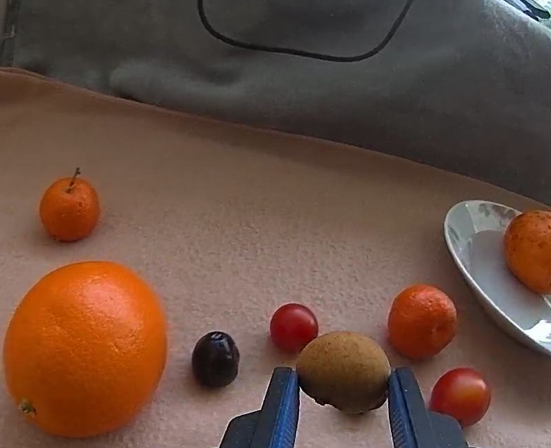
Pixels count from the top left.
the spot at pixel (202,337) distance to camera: 18.8 centimetres
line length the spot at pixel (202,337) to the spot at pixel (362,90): 23.3 centimetres
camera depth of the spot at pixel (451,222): 29.7 centimetres
